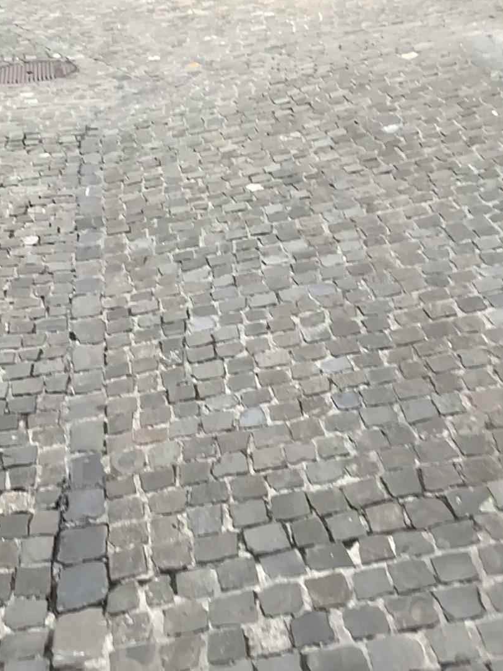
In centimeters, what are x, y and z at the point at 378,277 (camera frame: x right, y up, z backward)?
(44, 20, -344)

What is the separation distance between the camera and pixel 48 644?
209 cm

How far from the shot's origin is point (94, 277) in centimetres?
375

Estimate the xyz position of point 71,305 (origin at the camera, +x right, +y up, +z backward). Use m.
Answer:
(-0.65, 0.11, -3.57)

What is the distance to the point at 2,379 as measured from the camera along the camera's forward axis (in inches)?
124

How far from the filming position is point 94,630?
212 centimetres

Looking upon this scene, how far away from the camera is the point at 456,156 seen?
14.3 feet

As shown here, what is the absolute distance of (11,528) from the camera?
2459 millimetres

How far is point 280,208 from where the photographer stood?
411 cm

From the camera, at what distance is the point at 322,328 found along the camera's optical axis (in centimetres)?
318

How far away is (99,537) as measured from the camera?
7.86ft

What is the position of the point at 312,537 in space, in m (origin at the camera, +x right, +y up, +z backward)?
(0.14, -0.47, -2.30)

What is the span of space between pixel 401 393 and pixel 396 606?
2.73ft

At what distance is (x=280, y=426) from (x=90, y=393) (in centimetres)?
64
